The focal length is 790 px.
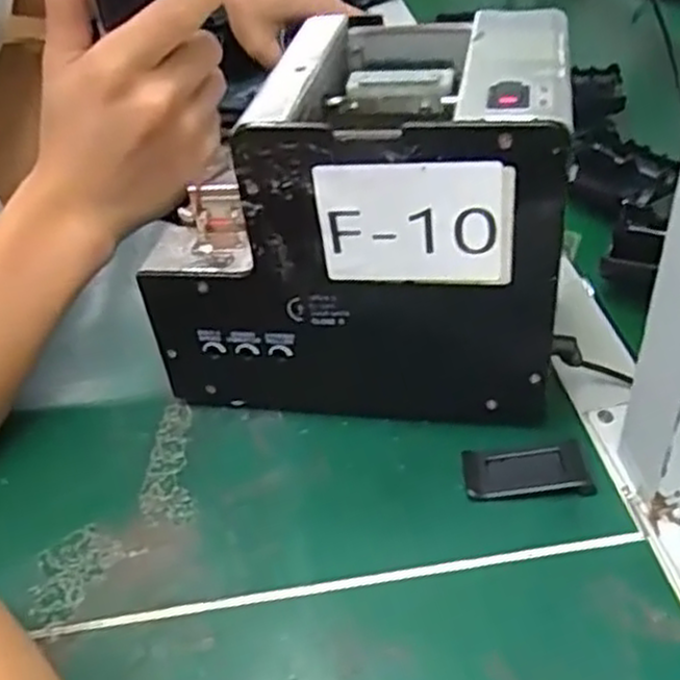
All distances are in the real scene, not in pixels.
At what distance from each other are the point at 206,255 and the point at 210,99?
0.344 feet

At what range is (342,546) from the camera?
32.3cm

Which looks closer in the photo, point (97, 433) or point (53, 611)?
point (53, 611)

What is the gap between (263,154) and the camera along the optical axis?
0.991 feet

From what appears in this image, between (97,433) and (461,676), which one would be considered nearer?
(461,676)

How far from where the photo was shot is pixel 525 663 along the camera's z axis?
27.6cm

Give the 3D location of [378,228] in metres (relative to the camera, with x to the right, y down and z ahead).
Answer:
(0.015, -0.043, 0.313)

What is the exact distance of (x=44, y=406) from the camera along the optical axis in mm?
414

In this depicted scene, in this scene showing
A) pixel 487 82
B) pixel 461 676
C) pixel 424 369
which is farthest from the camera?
pixel 424 369

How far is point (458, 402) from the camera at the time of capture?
0.362 meters

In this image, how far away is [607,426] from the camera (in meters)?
0.367

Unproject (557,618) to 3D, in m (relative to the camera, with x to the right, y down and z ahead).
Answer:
(0.082, 0.105, 0.288)

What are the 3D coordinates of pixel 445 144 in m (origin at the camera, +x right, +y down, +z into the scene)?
(0.038, -0.069, 0.287)

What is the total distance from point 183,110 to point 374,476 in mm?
194

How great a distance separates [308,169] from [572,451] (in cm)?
16.6

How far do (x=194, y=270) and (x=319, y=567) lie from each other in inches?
5.42

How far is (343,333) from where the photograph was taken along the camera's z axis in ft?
1.144

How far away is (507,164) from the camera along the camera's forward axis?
28.8cm

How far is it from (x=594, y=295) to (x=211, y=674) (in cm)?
30.8

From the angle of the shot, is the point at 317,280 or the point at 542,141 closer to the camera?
the point at 542,141

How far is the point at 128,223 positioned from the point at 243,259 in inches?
3.47

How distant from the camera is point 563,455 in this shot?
13.55 inches

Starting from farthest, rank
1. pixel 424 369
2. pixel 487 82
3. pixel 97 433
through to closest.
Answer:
1. pixel 97 433
2. pixel 424 369
3. pixel 487 82
